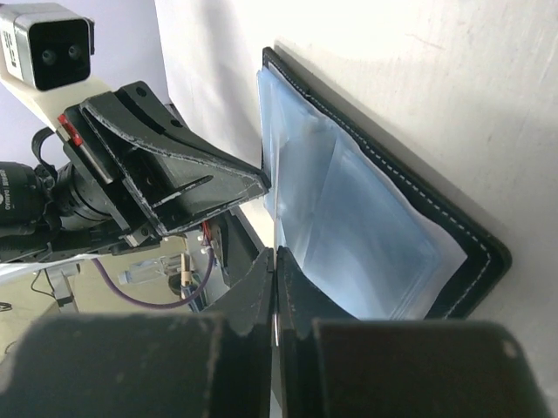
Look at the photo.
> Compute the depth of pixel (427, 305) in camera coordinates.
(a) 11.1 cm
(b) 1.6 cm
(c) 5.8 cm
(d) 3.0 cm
(a) 11.1 cm
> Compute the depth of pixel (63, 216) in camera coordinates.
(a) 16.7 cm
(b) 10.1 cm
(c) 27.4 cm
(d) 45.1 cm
(c) 27.4 cm
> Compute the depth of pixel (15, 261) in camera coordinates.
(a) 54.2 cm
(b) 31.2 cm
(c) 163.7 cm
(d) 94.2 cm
(b) 31.2 cm
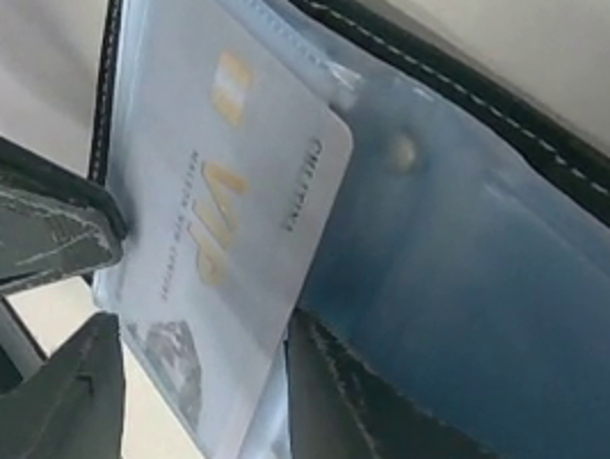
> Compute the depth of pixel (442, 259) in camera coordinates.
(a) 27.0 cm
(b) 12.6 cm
(b) 12.6 cm
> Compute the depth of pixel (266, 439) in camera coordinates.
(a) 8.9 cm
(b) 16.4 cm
(b) 16.4 cm
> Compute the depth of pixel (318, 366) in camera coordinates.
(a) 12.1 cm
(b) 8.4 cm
(a) 12.1 cm
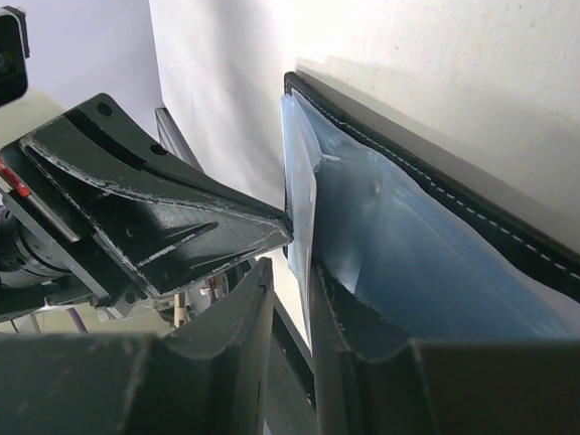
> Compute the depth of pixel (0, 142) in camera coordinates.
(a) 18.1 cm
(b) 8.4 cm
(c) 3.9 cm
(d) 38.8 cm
(a) 18.1 cm
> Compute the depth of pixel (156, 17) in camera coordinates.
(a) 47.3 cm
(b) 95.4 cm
(a) 47.3 cm
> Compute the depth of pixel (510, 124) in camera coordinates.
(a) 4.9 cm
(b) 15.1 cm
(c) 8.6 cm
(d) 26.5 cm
(c) 8.6 cm
